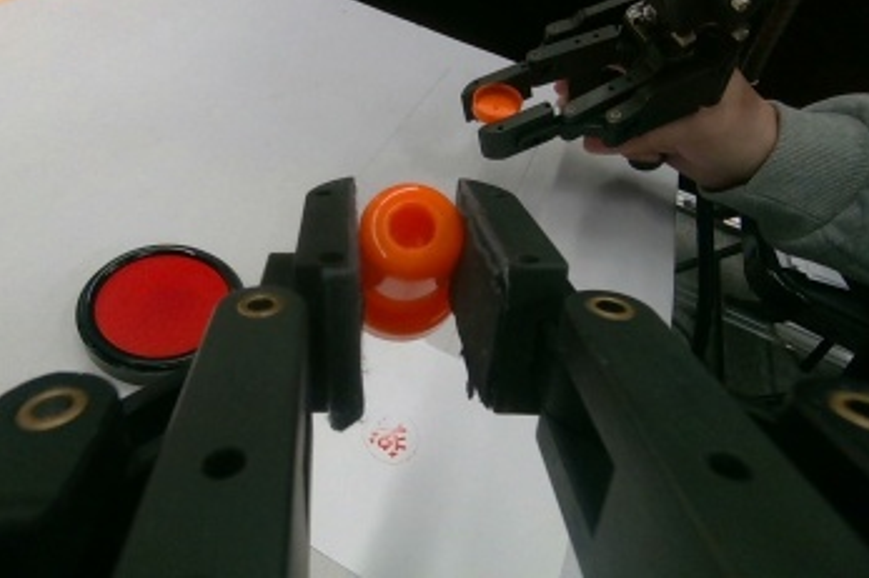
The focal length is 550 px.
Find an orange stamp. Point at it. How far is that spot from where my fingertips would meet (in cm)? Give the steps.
Where the fingertips would meet: at (392, 254), depth ≈ 10.8 cm
Orange stamp: at (409, 261), depth ≈ 10.0 cm
Forward = object depth - fingertip depth = 10.0 - 10.8 = -0.8 cm
Right of the fingertips ≈ 0.3 cm
Down from the fingertips ≈ 0.2 cm
Total distance = sqrt(forward^2 + right^2 + down^2) = sqrt((-0.8)^2 + 0.3^2 + 0.2^2) = 0.9 cm
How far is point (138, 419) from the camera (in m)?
0.071
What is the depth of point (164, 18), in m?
0.416
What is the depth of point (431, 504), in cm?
21.0
